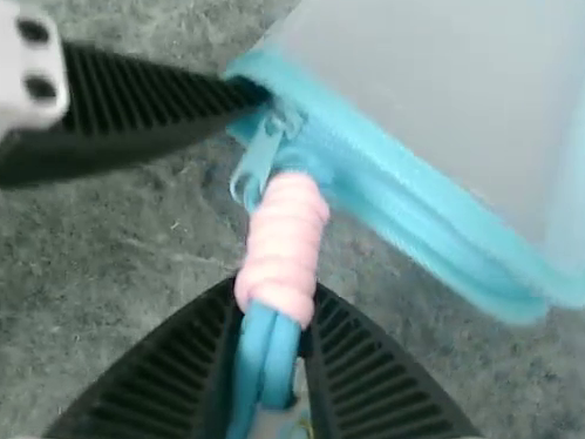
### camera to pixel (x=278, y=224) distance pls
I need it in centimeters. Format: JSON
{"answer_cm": 12}

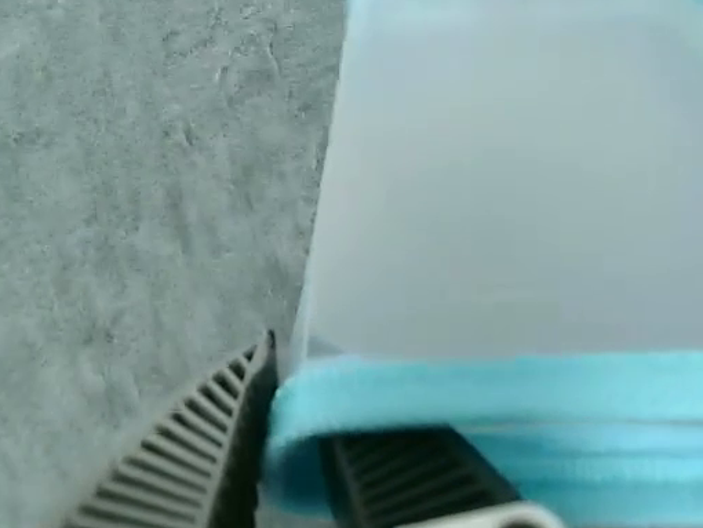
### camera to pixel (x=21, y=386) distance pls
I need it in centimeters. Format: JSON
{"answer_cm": 18}

